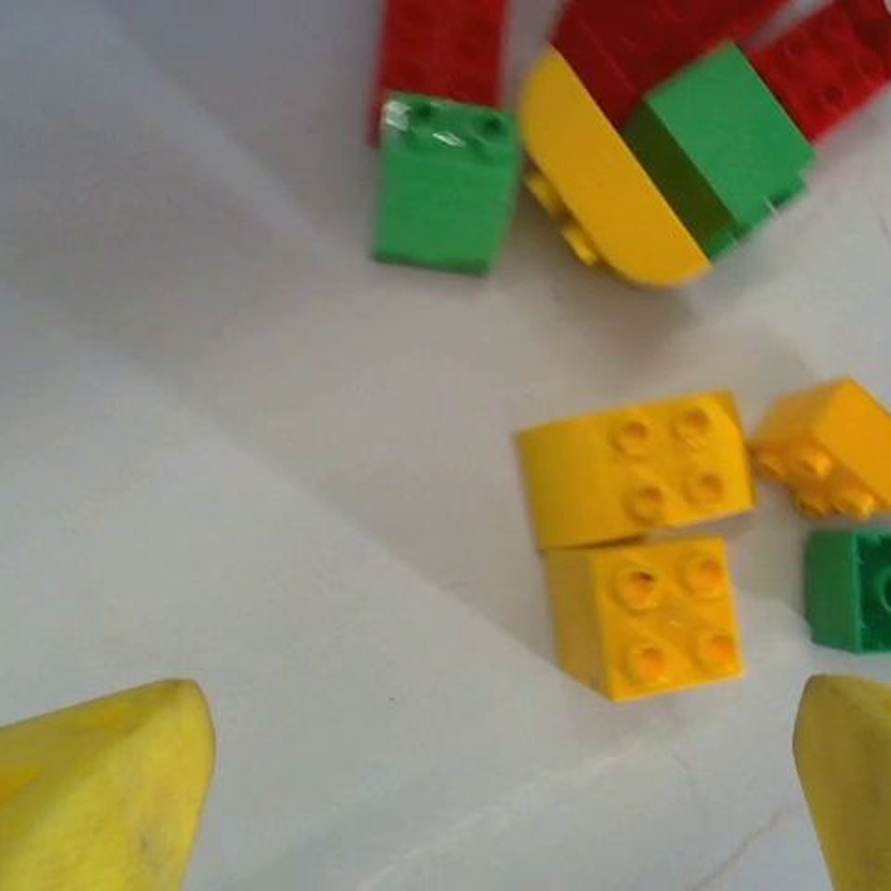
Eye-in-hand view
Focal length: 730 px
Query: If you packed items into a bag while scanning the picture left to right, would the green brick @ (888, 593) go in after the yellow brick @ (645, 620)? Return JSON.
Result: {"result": "yes"}
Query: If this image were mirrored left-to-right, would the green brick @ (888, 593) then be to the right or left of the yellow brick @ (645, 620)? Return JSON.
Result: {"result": "left"}
